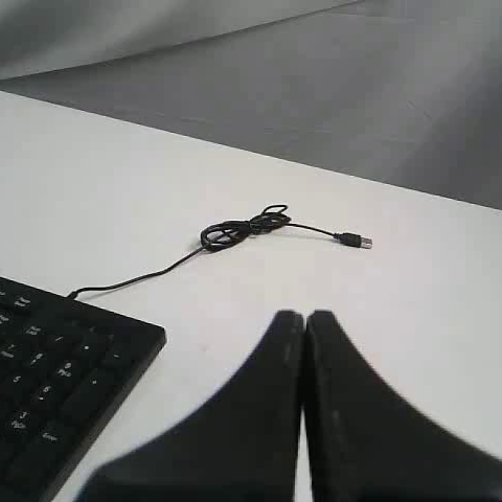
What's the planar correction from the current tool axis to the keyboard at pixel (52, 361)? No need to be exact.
Go 15 cm left and 11 cm down.
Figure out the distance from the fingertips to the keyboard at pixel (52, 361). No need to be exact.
That's about 24 cm.
